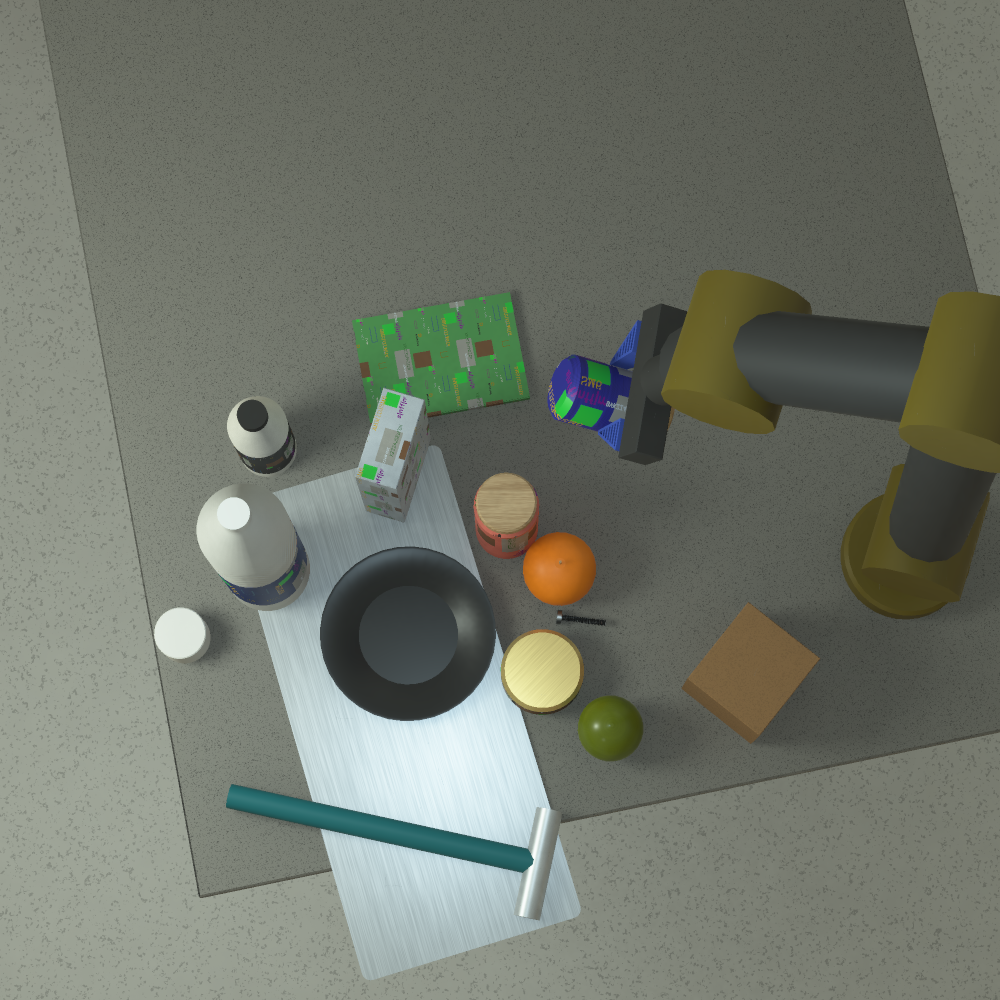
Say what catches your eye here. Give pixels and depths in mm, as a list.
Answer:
- hammer (422, 838): 2390 mm
- bolt (578, 619): 2451 mm

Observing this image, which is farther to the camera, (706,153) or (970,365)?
(706,153)

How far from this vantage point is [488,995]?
10.833 feet

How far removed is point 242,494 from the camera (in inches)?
87.21

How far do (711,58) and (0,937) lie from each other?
1614 mm

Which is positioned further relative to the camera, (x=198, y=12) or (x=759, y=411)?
(x=198, y=12)

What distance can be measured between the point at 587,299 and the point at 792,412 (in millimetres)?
248

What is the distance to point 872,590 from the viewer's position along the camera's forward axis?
7.971ft

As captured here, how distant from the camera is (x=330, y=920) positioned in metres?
3.323

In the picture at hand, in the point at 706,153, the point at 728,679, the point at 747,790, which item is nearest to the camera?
the point at 728,679

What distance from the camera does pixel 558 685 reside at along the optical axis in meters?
2.410

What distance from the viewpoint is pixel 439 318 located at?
8.248 feet

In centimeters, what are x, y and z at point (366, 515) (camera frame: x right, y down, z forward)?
(-13.9, 1.6, 248.0)

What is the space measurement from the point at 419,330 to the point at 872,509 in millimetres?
510

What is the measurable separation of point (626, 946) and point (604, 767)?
3.123ft

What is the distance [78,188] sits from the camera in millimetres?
2553

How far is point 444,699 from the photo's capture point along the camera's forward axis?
2429 millimetres

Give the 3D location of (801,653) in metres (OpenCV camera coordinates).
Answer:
(0.300, 0.153, 2.363)
